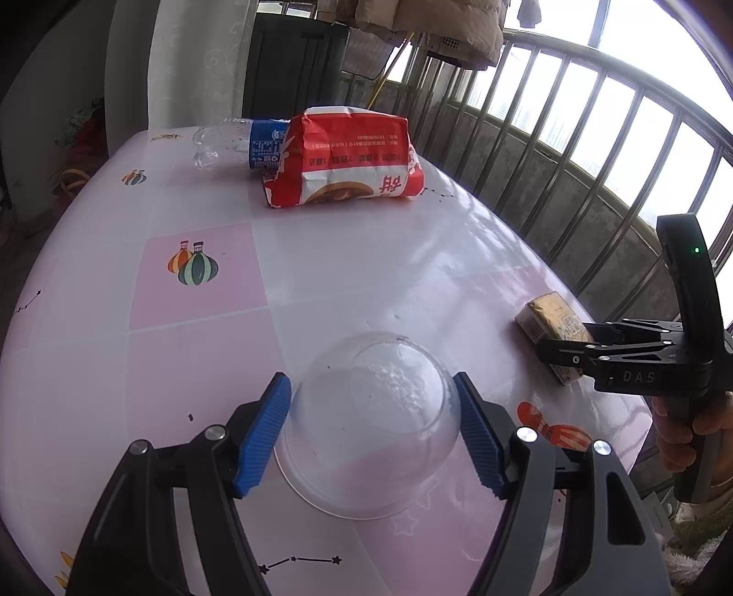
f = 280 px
Input: Now find how far the spot at pixel (441,380) is from the spot at pixel (304,119). (Unit: cm) Spell it out.
Output: twenty-two centimetres
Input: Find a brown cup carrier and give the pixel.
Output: brown cup carrier not visible
Input: distance between the spot at pixel (432,419) and the pink checked table at pixel (344,266) in cm? Spell it out.
Output: fourteen centimetres
Input: Point to a metal railing.
Output: (573,151)
Input: The blue label is how far from the camera in cm? Spell it out.
Output: twenty-five centimetres
